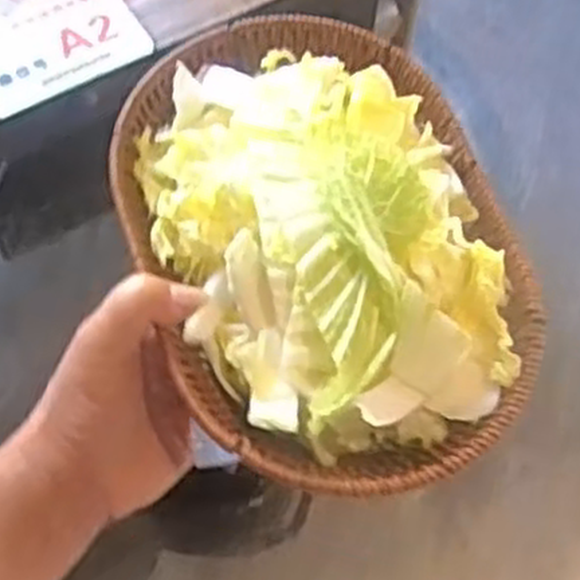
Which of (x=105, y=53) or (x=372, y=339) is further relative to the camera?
(x=105, y=53)

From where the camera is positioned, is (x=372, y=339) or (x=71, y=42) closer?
(x=372, y=339)

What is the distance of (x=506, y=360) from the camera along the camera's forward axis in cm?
41.0

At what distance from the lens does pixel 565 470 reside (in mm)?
1317

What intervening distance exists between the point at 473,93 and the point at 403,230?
4.323 ft

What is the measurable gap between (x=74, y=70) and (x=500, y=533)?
0.89 m

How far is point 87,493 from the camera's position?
409 millimetres

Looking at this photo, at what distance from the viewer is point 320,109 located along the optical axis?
455 mm

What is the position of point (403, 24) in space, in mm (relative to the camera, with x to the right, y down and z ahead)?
(140, -328, 1188)

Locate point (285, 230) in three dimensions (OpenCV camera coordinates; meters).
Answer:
(-0.002, -0.025, 0.397)

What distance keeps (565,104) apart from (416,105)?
50.94 inches

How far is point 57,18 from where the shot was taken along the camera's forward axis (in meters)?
0.70

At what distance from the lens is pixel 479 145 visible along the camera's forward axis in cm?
161.2

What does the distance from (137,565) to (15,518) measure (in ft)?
3.02

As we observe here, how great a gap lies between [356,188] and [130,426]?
0.14 metres

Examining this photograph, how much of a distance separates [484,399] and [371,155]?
11.5 centimetres

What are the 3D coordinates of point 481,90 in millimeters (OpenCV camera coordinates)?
(332, -346, 1664)

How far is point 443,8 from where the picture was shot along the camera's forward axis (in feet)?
5.70

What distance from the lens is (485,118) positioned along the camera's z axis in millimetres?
1636

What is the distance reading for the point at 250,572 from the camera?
127.1 cm
